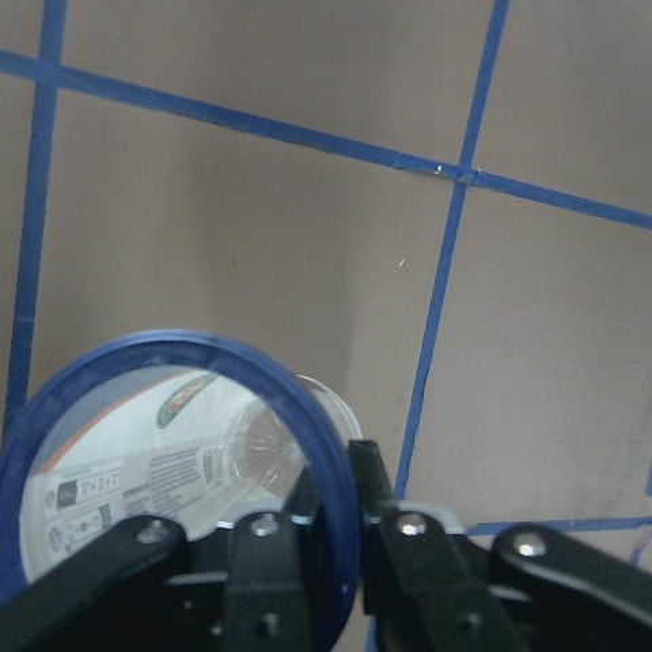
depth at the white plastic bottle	21.1 cm
